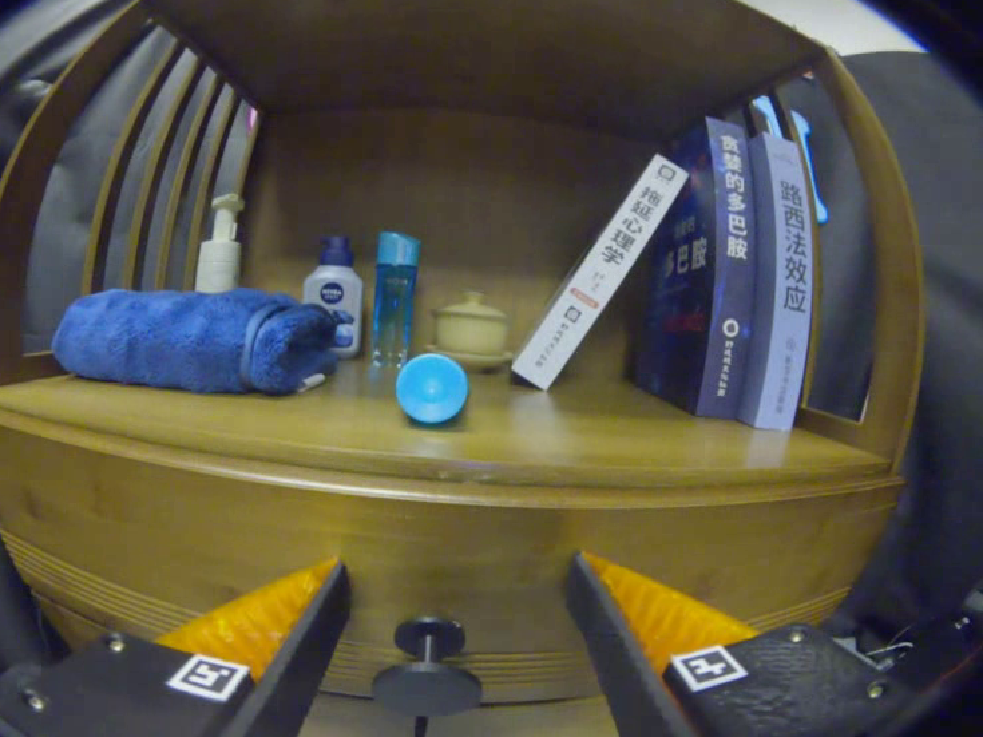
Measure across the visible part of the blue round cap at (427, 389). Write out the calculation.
True size ≈ 3.1 cm
Edge pixels: (395, 389), (468, 389)
Size in pixels = 468 - 395 = 73 px
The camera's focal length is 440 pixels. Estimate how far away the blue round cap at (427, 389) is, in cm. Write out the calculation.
Distance from the camera = focal length · true size / size in pixels = 440 · 3.1 / 73 = 18.7 cm
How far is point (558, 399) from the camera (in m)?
0.30
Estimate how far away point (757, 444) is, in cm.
20.5
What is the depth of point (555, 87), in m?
0.35
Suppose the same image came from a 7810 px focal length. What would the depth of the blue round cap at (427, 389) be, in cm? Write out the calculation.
Distance from the camera = focal length · true size / size in pixels = 7810 · 3.1 / 73 = 331.7 cm
